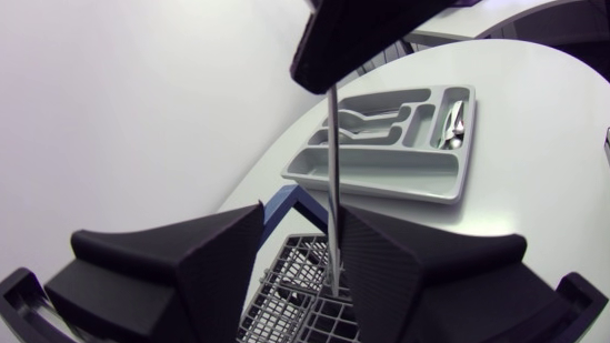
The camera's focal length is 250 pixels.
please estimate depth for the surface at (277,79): ~87.2 centimetres
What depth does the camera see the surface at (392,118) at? ~51.6 centimetres
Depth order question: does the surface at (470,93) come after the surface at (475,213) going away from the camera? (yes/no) yes
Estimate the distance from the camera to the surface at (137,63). ~53.2 centimetres
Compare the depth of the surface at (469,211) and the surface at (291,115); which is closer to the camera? the surface at (469,211)
